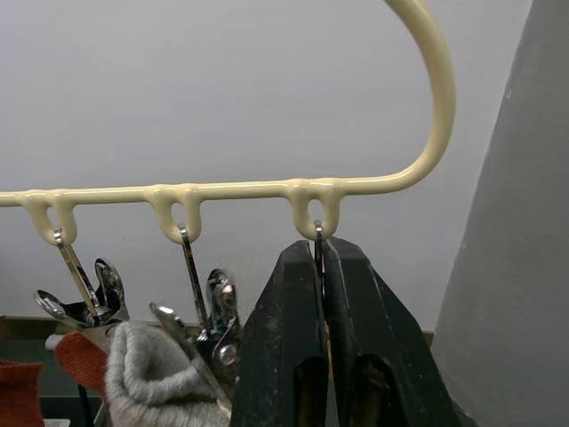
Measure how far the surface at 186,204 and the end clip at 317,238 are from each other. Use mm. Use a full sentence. The Euclidean distance from the surface at 186,204 to the end clip at 317,238 measures 45 mm.
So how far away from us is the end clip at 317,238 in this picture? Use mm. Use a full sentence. From the lens, the end clip at 317,238 is about 100 mm away.
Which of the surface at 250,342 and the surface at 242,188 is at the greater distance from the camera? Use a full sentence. As for the surface at 250,342 and the surface at 242,188, the farther away is the surface at 242,188.
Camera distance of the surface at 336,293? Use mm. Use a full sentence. Looking through the camera, the surface at 336,293 is about 76 mm away.
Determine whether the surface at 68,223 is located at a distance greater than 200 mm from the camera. No.
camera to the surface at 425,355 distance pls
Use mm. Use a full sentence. In camera coordinates, the surface at 425,355 has a depth of 61 mm.
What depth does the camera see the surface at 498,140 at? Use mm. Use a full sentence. From the lens, the surface at 498,140 is about 754 mm away.
